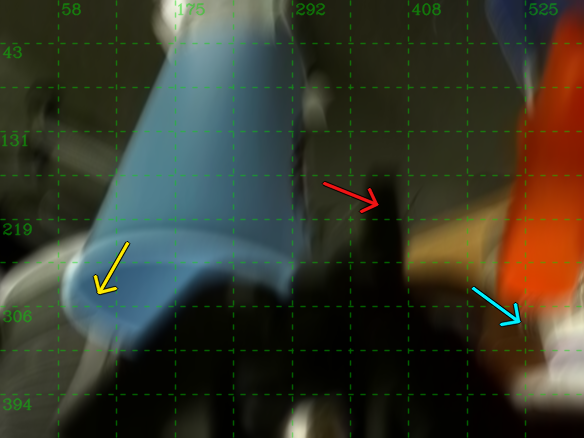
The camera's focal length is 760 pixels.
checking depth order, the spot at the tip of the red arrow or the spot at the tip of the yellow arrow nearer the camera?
spot at the tip of the red arrow
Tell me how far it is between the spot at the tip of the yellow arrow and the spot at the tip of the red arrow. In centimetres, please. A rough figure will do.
17
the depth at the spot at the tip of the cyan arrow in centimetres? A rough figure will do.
95
